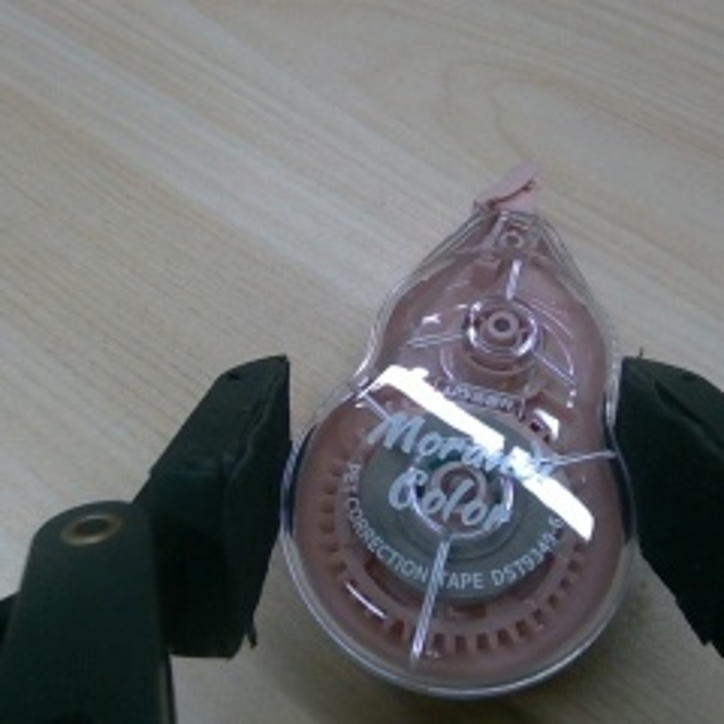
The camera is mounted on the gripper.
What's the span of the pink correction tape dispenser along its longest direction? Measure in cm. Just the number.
6
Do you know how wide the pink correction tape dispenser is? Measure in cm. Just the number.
4
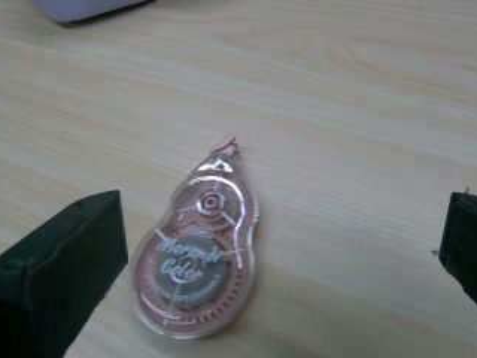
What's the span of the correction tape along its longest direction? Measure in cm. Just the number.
7
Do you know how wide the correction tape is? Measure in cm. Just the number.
5
